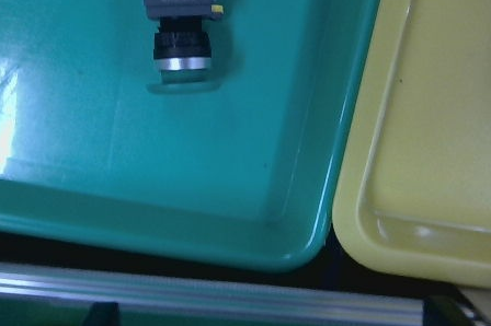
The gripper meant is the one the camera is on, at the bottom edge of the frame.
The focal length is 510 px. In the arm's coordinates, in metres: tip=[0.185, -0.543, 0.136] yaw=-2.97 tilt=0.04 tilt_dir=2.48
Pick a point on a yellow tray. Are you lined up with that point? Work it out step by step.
Yellow tray: pixel (458, 193)
Going straight down, the gripper lands at: (244, 194)
Error right in the picture: about 0.126 m
Error up in the picture: about -0.004 m
Picture right, in the arm's axes = (cos(yaw), sin(yaw)) = (cos(-2.97), sin(-2.97)) = (-0.985, -0.171)
Picture up, in the arm's axes = (-sin(yaw), cos(yaw)) = (0.171, -0.985)
Move = error right * picture right + error up * picture up = 0.126 * (-0.985, -0.171) + (-0.004) * (0.171, -0.985) = (-0.125, -0.018) m
New position = tip + move = (0.185, -0.543) + (-0.125, -0.018) = (0.060, -0.561) m
Length of the move = sqrt((-0.125)^2 + (-0.018)^2) = 0.126 m
Lined up (within 0.02 m)? 0.126 >= 0.02, so no
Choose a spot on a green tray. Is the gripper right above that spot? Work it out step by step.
Green tray: pixel (24, 123)
Going straight down, the gripper lands at: (244, 194)
Error right in the picture: about -0.122 m
Error up in the picture: about 0.046 m
Picture right, in the arm's axes = (cos(yaw), sin(yaw)) = (cos(-2.97), sin(-2.97)) = (-0.985, -0.171)
Picture up, in the arm's axes = (-sin(yaw), cos(yaw)) = (0.171, -0.985)
Move = error right * picture right + error up * picture up = -0.122 * (-0.985, -0.171) + 0.046 * (0.171, -0.985) = (0.128, -0.024) m
New position = tip + move = (0.185, -0.543) + (0.128, -0.024) = (0.313, -0.567) m
Length of the move = sqrt(0.128^2 + (-0.024)^2) = 0.130 m
Lined up (within 0.02 m)? 0.130 >= 0.02, so no
